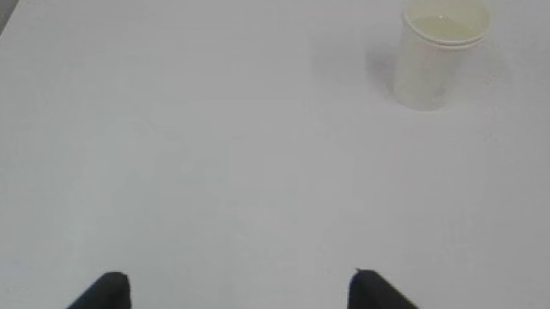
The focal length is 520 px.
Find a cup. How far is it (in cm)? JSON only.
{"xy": [440, 49], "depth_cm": 42.4}
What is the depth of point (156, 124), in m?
0.489
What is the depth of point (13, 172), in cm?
45.9
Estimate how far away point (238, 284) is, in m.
0.386
